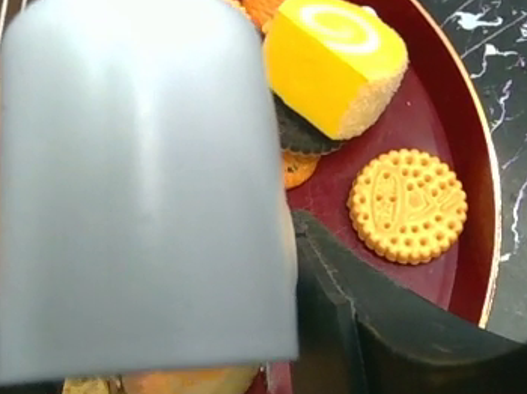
Which half of the photo, right or left, would you crop off to get rid of the biscuit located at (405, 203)?
1: left
2: right
2: right

Should a centred tool travel towards or away from the left side of the frame to grab the biscuit?
1: towards
2: away from
2: away from

